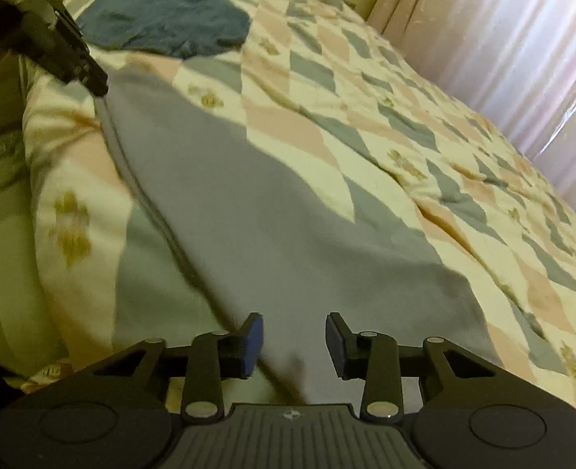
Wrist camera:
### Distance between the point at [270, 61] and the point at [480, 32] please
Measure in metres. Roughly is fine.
Around 1.59 m.

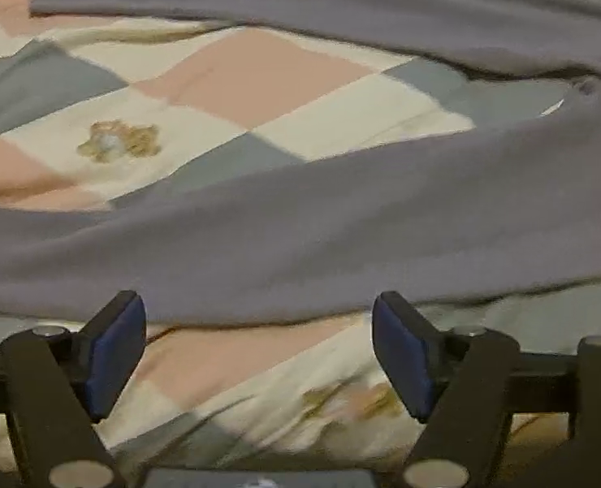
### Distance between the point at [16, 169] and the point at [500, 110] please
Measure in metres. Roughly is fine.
Around 0.46 m.

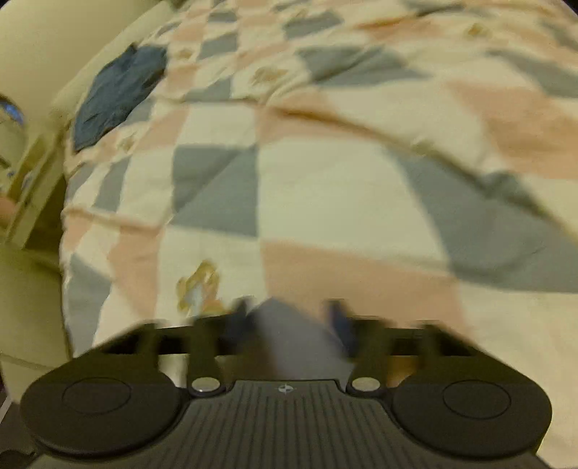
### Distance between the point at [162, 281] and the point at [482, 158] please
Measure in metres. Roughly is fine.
Around 0.32 m.

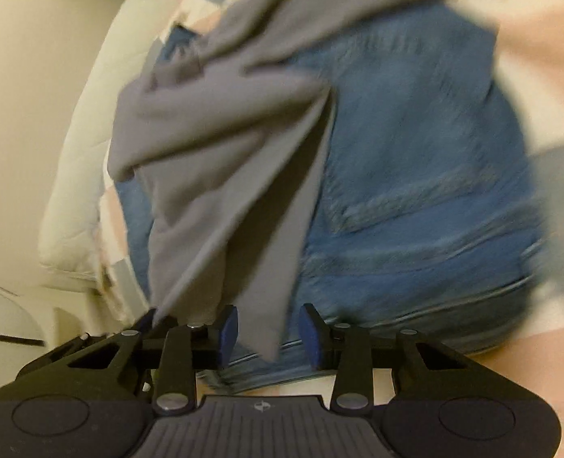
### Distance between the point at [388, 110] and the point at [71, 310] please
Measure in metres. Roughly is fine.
Around 0.97 m.

